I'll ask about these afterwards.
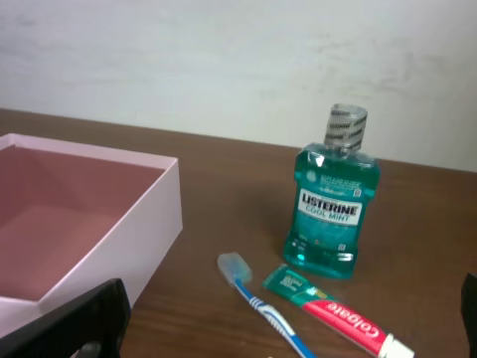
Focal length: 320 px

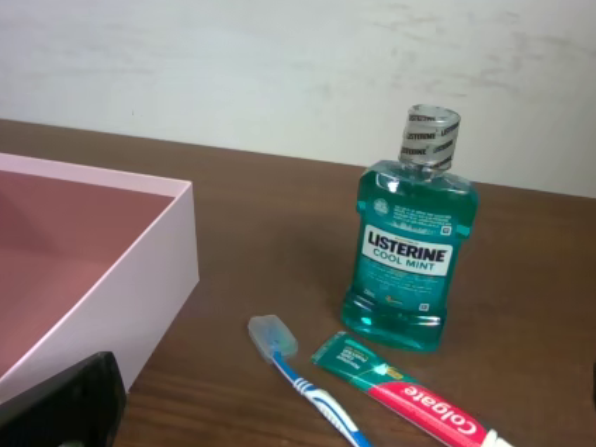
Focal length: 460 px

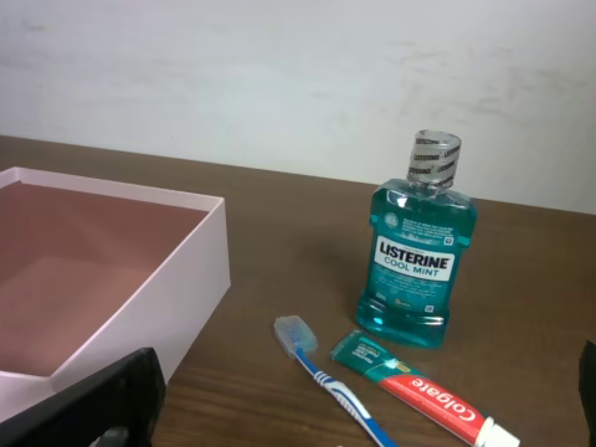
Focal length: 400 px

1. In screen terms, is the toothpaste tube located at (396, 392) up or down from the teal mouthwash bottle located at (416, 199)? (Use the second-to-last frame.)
down
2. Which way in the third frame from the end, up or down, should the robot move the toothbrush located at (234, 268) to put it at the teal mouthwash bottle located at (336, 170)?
up
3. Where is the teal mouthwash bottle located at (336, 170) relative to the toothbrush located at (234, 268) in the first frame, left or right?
right
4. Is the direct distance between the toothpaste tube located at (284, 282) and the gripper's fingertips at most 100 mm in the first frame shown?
no
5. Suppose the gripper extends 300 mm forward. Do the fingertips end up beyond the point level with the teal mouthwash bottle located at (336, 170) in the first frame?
yes
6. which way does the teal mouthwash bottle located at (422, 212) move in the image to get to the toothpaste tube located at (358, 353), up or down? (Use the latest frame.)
down
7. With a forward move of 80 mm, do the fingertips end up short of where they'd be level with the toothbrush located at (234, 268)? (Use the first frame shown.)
yes
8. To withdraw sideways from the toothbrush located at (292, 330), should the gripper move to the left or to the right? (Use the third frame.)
right
